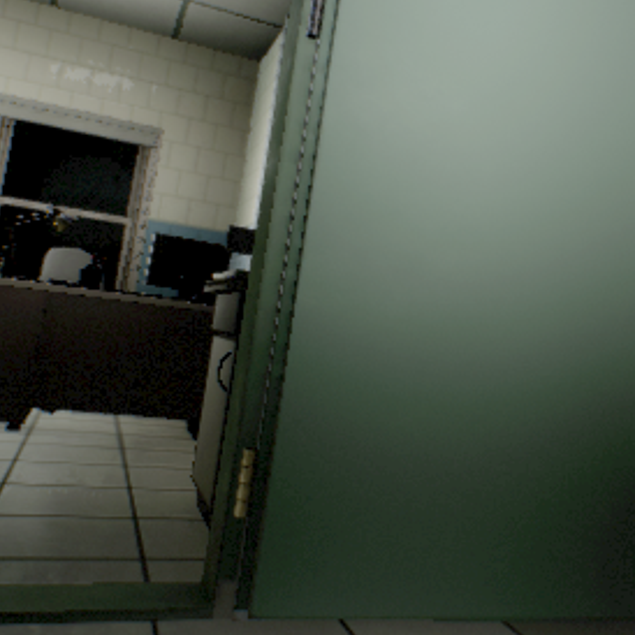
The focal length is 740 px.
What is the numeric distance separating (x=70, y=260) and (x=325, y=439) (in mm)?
4583

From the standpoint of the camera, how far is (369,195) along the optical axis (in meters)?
2.10

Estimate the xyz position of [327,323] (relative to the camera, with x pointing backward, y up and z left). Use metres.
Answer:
(-2.08, -0.01, -0.04)

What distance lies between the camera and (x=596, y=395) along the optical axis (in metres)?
2.23

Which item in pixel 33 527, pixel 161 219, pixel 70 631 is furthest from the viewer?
pixel 161 219

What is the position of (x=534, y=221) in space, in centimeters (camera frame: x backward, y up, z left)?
(-219, 30, -67)

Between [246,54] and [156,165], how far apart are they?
135 cm

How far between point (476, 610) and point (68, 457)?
257cm

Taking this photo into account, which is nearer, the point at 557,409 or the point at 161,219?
the point at 557,409

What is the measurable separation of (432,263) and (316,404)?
519 mm

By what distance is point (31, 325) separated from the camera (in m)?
4.67

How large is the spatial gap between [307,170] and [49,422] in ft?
11.8

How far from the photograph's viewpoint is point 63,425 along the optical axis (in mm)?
5104

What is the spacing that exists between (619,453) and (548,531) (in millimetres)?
335

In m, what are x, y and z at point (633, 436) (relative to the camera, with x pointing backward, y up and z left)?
(-2.26, -0.37, -1.01)

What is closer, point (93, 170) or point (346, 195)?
point (346, 195)

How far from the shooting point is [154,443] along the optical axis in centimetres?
476

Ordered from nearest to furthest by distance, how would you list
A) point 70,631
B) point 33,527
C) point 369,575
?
1. point 70,631
2. point 369,575
3. point 33,527

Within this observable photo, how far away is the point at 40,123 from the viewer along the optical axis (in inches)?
262

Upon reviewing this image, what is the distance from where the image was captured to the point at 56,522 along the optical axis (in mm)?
2900

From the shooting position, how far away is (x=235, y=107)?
7119 mm

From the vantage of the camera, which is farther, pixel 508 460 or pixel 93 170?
pixel 93 170

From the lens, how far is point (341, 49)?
2.08 m
